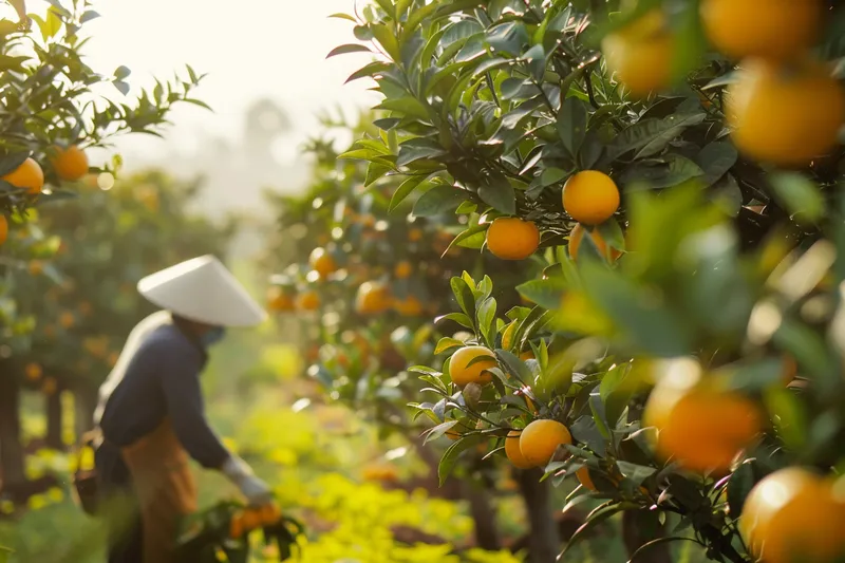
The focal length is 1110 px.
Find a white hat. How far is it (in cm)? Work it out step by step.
Position in the image: (203, 294)
Opposite edges: (144, 278), (266, 314)
Apparent size = √((266 - 144)² + (314 - 278)²) = 127 px
Actual size ≈ 42.9 cm
Depth = focal length · actual size / apparent size = 1110 · 42.9 / 127 = 375.0 cm
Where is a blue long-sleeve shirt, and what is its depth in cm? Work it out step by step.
Position in the image: (161, 395)
Opposite edges: (137, 344), (203, 466)
Apparent size = √((203 - 137)² + (466 - 344)²) = 139 px
Actual size ≈ 43.5 cm
Depth = focal length · actual size / apparent size = 1110 · 43.5 / 139 = 347.4 cm
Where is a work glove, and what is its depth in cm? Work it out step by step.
Position in the image: (246, 481)
Opposite edges: (226, 460), (267, 502)
Apparent size = √((267 - 226)² + (502 - 460)²) = 59 px
Actual size ≈ 18.5 cm
Depth = focal length · actual size / apparent size = 1110 · 18.5 / 59 = 348.1 cm
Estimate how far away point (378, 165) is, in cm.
236.8
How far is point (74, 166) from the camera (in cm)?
266.6
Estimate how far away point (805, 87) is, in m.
1.852
